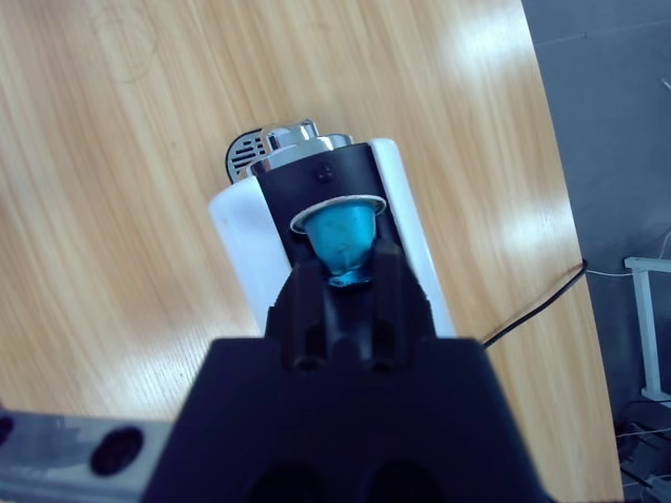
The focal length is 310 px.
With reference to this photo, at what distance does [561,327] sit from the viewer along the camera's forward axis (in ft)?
1.377

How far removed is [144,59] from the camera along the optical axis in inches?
11.87

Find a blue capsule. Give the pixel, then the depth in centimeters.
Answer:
[340,244], 11.6 centimeters

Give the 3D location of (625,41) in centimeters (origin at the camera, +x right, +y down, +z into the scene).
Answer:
(130.2, -94.8, 135.4)

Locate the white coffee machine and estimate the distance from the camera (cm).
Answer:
(408, 224), 14.6 cm

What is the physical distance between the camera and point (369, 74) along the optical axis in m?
0.348

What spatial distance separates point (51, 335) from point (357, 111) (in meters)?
0.376

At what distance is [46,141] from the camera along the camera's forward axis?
0.287 meters

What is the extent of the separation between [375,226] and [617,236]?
1785 millimetres

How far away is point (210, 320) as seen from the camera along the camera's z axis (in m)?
0.323

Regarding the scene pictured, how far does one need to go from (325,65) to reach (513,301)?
361mm

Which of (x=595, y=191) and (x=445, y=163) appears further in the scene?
(x=595, y=191)

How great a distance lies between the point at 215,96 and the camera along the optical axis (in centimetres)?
31.6

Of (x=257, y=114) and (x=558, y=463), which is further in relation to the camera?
(x=558, y=463)

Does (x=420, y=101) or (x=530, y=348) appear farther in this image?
(x=530, y=348)

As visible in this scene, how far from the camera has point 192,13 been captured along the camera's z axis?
1.012ft

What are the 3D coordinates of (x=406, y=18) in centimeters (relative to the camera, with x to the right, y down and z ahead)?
(7.9, -25.8, 35.4)

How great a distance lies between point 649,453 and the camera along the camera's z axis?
1422 mm

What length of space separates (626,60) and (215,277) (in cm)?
197.5
